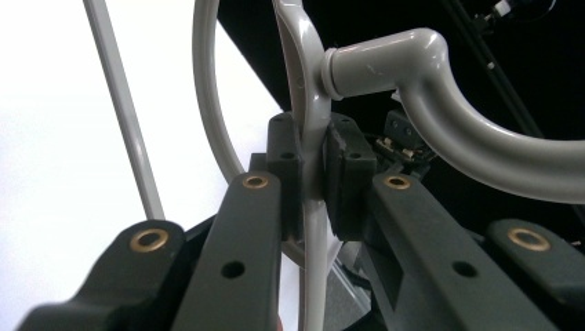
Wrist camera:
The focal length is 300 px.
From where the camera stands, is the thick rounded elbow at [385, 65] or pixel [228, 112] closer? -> the thick rounded elbow at [385, 65]
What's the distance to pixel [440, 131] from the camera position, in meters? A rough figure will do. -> 0.09 metres
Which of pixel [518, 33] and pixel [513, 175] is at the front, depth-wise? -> pixel [513, 175]
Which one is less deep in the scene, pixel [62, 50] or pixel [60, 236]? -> pixel [60, 236]
